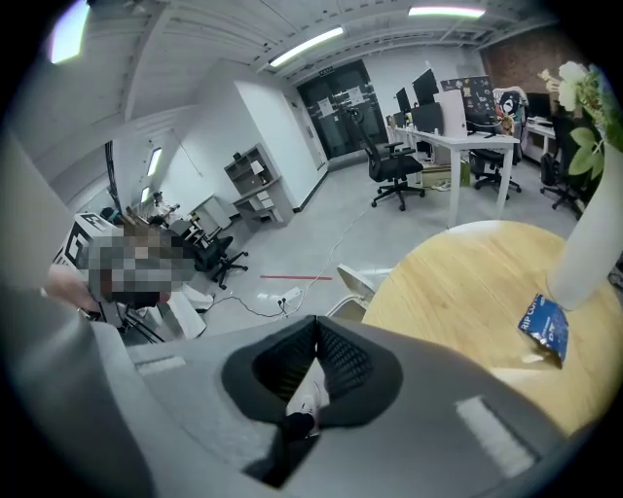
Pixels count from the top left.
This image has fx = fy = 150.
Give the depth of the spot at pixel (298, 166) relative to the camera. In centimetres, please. 262.9
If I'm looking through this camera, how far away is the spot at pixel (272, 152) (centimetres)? 201.1
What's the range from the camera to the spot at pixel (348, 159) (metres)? 3.874
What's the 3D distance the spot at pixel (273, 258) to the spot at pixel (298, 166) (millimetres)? 1878
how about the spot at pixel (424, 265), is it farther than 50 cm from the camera No
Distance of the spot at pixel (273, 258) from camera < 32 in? No
